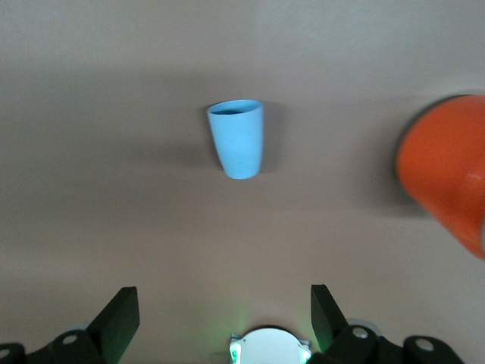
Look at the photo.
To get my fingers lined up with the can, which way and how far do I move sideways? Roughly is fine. Right by 26 centimeters
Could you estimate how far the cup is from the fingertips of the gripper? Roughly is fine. 28 centimeters
